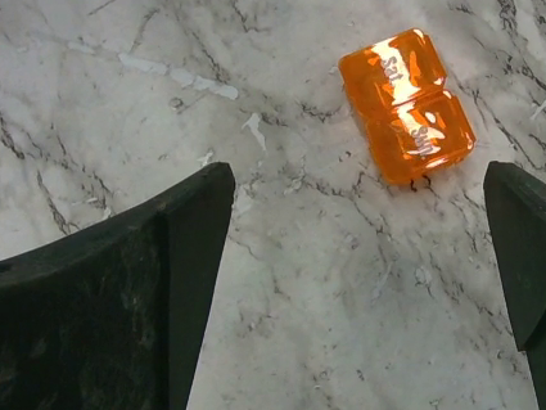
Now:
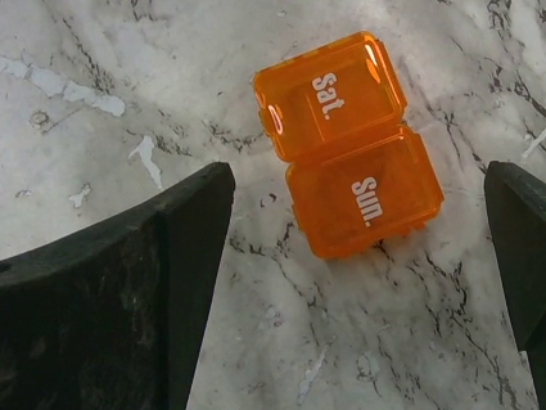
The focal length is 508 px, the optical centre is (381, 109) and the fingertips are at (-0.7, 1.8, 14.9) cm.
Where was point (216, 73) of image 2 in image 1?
[304, 67]
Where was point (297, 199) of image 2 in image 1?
[372, 144]
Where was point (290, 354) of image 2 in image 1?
[364, 269]
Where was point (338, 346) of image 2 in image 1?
[400, 262]
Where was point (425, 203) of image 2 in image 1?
[463, 143]
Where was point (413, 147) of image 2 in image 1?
[452, 105]
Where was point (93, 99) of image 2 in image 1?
[215, 88]
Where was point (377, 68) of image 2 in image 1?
[425, 52]
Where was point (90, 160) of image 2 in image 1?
[213, 131]
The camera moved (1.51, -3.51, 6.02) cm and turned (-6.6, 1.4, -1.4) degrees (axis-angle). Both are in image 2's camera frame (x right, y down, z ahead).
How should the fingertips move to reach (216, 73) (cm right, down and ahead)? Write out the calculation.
Match in image 1: (304, 67)
Lens distortion: small
Corrected for the turn = (304, 67) rotated by (6.6, -1.4, 1.4) degrees = (292, 5)
Shift in x = 292 - 216 = 76 px
Pixels from centre = 292 - 381 = -89 px
Depth = (focal length × move right - pixels from centre × move ahead) / shift = (508 × 1.51 - (-89) × 6.02) / 76 = (767.08 - (-535.78)) / 76 = 1302.86 / 76 = 17.1 cm
Right of the camera = (x - centre x) × depth / focal length = (216 - 381) × 17.1 / 508 = -5.6 cm
Down from the camera = (y - centre y) × depth / focal length = (73 - 109) × 17.1 / 508 = -1.2 cm
From the fingertips = (right, down, depth) - fingertips = (-5.6, -1.2, 17.1) - (-0.7, 1.8, 14.9) = (-4.9, -3.0, 2.2) cm
Would closing now pinch that exact spot? no
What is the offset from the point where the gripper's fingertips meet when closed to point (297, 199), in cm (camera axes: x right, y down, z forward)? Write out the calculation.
Match in image 1: (372, 144)
Lens distortion: small
Corrected for the turn = (372, 144) rotated by (6.6, -1.4, 1.4) degrees = (359, 85)
Shift in y = 85 - 199 = -114 px
Pixels from centre = 85 - 109 = -24 px
Depth = (focal length × move down - pixels from centre × move ahead) / shift = (508 × (-3.51) - (-24) × 6.02) / (-114) = (-1783.08 - (-144.48)) / (-114) = -1638.6 / (-114) = 14.4 cm
Right of the camera = (x - centre x) × depth / focal length = (297 - 381) × 14.4 / 508 = -2.4 cm
Down from the camera = (y - centre y) × depth / focal length = (199 - 109) × 14.4 / 508 = 2.6 cm
From the fingertips = (right, down, depth) - fingertips = (-2.4, 2.6, 14.4) - (-0.7, 1.8, 14.9) = (-1.7, 0.8, -0.5) cm
Would closing now pinch that exact spot? yes
